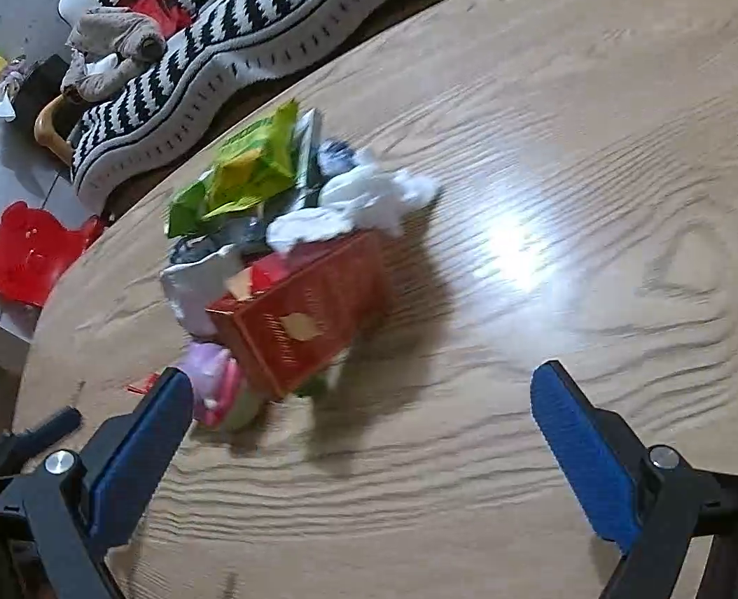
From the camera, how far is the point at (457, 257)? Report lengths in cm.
24.2 cm.
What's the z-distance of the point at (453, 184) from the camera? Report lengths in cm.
26.7 cm.
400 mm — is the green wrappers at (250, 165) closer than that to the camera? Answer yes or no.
Yes.
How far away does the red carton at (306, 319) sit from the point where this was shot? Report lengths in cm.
20.7 cm.
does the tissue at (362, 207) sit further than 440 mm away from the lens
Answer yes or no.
No.
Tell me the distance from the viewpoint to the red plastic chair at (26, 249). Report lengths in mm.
1083 mm.
